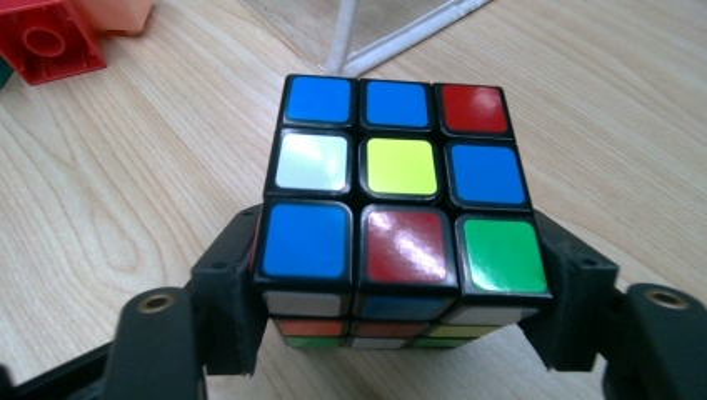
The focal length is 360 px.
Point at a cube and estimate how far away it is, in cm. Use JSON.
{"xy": [401, 200], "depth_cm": 6.8}
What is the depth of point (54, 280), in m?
0.12
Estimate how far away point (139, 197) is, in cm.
13.5
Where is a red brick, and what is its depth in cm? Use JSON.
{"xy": [50, 42], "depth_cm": 15.4}
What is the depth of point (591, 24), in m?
0.21
